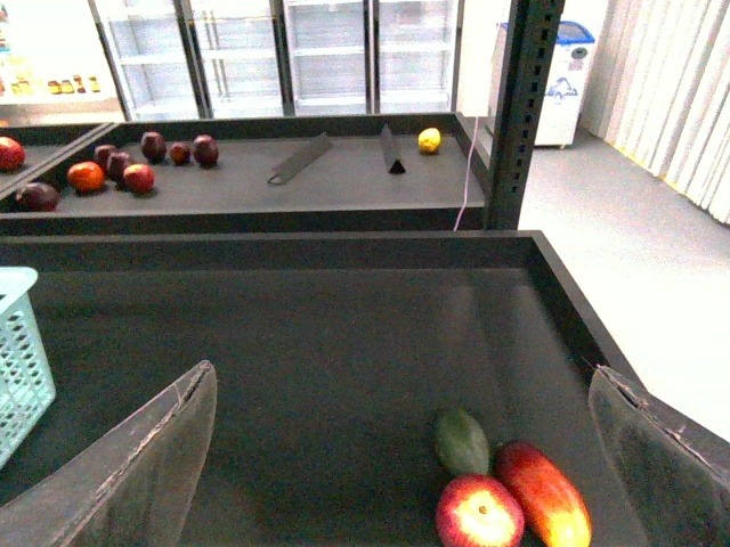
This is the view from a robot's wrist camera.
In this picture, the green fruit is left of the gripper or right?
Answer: Right.
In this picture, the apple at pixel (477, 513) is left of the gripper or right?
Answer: Right.
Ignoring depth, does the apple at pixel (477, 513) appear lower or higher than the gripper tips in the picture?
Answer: Lower.
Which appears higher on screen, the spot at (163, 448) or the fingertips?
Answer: The fingertips.
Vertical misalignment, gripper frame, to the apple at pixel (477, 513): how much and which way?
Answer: Down 327 mm.
